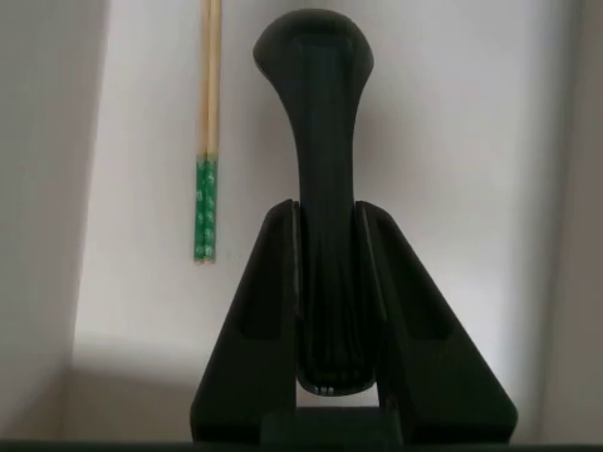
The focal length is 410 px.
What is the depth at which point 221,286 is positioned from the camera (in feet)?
0.957

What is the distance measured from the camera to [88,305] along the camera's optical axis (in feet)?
0.996

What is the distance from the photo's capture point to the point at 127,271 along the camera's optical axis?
0.302 m

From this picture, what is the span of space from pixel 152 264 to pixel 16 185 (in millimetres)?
99

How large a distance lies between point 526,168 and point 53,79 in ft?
1.014

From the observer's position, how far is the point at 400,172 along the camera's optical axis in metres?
0.276

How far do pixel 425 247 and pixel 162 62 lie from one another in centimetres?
22.6

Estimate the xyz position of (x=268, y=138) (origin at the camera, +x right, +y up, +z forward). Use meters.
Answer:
(-0.023, 0.061, 0.286)

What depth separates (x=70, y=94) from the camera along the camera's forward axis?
278 mm

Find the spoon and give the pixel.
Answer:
(313, 57)

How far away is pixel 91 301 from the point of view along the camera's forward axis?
0.304 metres

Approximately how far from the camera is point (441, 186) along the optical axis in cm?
27.3

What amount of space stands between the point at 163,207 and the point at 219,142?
64 millimetres

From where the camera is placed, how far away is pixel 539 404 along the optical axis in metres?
0.241

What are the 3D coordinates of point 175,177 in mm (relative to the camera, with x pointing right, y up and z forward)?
(-93, 36, 299)
